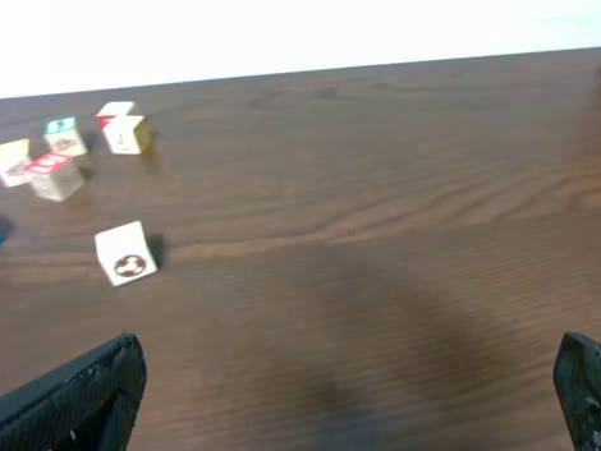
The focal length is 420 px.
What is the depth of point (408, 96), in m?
0.52
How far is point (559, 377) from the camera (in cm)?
9.5
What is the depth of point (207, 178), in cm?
39.8
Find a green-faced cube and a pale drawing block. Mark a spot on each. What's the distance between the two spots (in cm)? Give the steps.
Green-faced cube: at (63, 138), depth: about 41.1 cm
Pale drawing block: at (123, 253), depth: about 28.9 cm
Difference in the image plane: about 16.3 cm
Depth difference = 41.1 - 28.9 = 12.2 cm
Total distance = sqrt(difference in the image plane^2 + depth difference^2) = sqrt(16.3^2 + 12.2^2) = 20.4 cm
